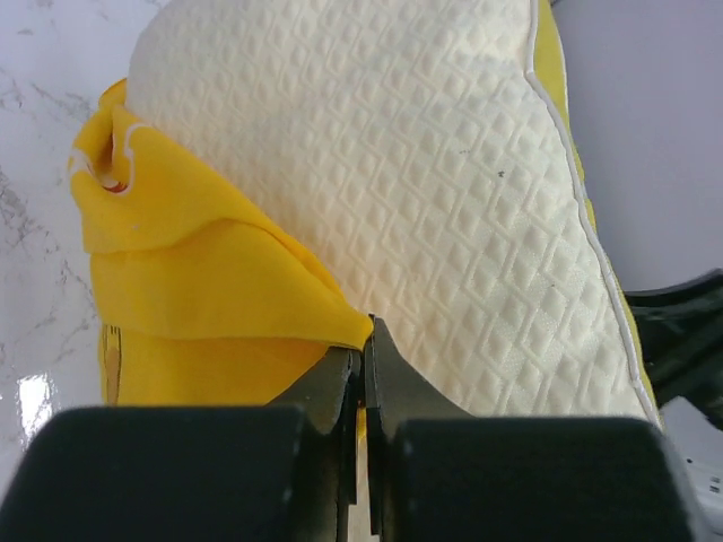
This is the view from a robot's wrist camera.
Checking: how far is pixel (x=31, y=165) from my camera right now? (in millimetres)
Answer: 410 millimetres
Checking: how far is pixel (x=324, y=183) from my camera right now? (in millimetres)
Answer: 219 millimetres
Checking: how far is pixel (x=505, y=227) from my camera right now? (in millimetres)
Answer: 195 millimetres
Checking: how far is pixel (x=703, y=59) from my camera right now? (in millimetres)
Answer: 665 millimetres
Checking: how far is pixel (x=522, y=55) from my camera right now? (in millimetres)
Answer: 218 millimetres
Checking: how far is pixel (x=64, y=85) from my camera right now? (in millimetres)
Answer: 436 millimetres
